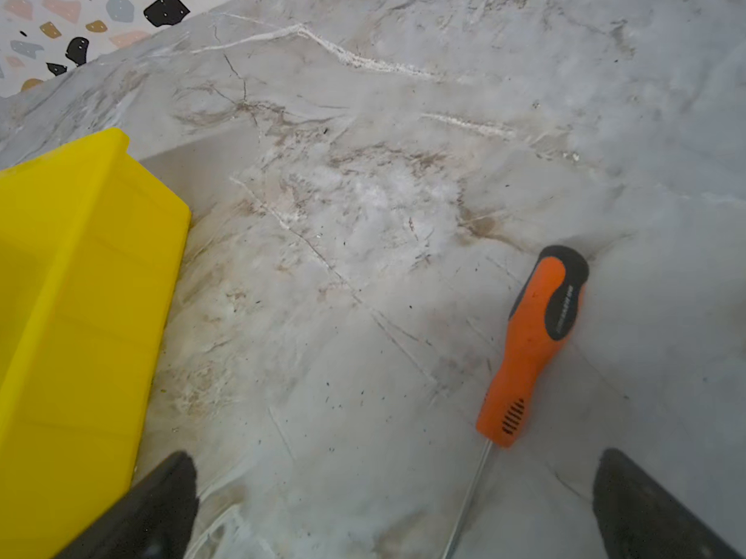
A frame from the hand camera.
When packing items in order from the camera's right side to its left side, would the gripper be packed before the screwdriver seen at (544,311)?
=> no
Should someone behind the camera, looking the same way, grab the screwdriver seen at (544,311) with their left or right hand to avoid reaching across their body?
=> right
